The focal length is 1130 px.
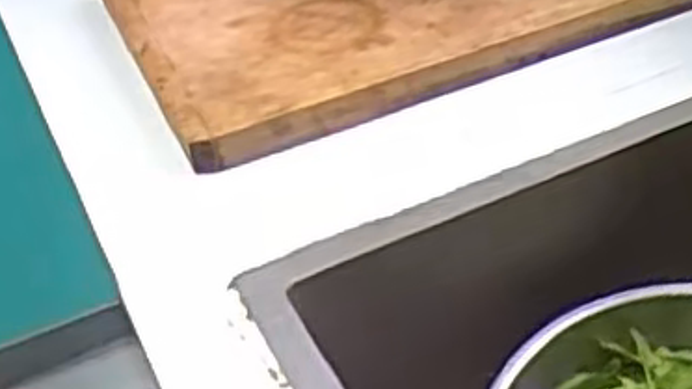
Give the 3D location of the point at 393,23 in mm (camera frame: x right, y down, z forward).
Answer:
(37, -133, 873)

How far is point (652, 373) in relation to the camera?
0.791m

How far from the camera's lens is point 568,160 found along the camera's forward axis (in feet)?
2.522

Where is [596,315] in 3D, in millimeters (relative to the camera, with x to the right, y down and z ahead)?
(177, 86, 790)

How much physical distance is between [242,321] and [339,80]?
21.0 centimetres

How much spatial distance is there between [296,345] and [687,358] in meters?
0.299

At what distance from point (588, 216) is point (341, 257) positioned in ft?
0.597

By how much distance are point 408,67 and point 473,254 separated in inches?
6.46

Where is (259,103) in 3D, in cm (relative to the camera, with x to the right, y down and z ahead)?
(-6.1, -6.5, 81.7)

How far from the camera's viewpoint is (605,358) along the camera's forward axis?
31.40 inches

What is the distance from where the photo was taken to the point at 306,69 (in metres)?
0.834

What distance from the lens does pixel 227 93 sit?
82.6 cm

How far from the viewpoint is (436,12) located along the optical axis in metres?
0.878

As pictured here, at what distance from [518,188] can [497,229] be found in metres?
0.033

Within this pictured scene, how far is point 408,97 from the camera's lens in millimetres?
842

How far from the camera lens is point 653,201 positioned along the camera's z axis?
2.582ft

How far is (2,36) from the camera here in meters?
1.168
